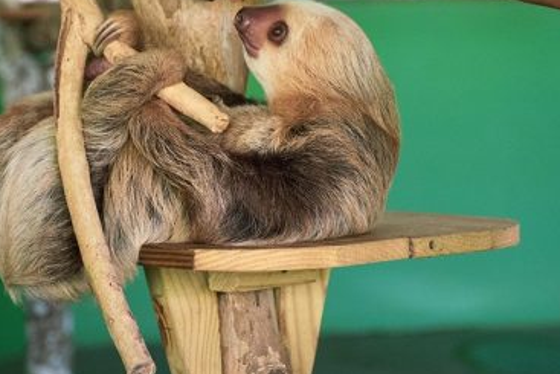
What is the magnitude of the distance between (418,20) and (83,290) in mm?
3387

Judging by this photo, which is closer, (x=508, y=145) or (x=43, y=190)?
(x=43, y=190)

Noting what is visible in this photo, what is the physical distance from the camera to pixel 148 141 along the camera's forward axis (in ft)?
5.23

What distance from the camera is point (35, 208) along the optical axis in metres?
1.64

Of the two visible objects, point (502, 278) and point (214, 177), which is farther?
point (502, 278)

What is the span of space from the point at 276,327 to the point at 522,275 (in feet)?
11.6

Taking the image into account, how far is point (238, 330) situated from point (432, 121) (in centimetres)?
340

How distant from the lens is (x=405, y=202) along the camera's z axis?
4.95 m

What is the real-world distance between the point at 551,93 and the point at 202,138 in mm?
3547

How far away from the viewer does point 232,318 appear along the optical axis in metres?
1.63

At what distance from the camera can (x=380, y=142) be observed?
5.69 ft

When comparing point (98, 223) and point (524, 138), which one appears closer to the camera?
point (98, 223)

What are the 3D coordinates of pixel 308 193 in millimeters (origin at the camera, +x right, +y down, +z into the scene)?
(33, 7, 1614)

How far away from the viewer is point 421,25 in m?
4.96

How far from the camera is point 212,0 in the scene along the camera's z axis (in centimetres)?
168

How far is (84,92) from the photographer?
1.68m

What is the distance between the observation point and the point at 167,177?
5.21 ft

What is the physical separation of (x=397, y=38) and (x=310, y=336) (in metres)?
3.35

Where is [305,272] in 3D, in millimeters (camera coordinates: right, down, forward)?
(31, 101, 1660)

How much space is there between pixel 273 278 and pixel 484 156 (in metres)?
3.46

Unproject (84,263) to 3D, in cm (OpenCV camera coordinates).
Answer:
(-21, 8, 152)
